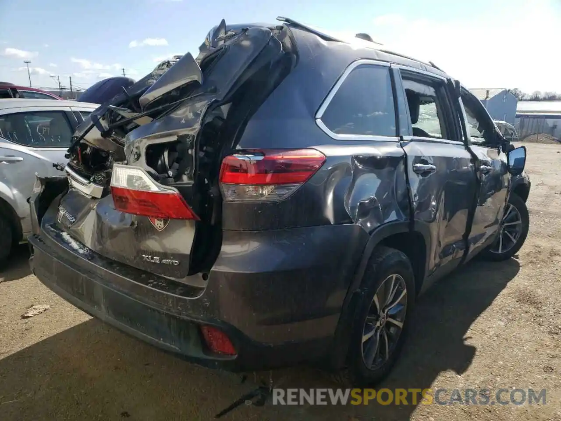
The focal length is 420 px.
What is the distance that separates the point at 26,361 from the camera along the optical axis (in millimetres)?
2699

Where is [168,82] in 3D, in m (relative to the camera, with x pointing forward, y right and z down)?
(2.15, -0.57, -0.65)

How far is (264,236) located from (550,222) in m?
6.38

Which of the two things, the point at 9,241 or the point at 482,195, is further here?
the point at 9,241

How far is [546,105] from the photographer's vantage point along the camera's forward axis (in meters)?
62.2

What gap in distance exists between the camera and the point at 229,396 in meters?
2.41

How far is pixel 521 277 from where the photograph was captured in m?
4.34

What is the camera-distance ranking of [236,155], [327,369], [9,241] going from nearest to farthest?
[236,155], [327,369], [9,241]

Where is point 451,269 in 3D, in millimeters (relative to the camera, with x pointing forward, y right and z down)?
(3328, 1351, 463)

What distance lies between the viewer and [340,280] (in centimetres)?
199

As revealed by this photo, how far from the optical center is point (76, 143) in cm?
289

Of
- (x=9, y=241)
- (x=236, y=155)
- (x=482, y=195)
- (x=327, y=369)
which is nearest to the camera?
(x=236, y=155)

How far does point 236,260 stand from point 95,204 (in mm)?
1186

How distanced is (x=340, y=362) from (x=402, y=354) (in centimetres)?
97

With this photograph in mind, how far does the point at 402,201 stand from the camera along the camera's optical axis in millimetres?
2432

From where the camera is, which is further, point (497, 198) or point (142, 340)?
point (497, 198)

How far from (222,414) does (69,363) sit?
44.1 inches

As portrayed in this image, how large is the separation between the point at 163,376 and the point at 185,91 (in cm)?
170

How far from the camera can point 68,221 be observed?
267 cm

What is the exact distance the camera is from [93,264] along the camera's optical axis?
2271 mm

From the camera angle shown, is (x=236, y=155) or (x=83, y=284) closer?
(x=236, y=155)

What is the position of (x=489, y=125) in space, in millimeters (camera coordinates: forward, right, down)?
(4051, 2016, -817)

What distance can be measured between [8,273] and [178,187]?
3.30 meters
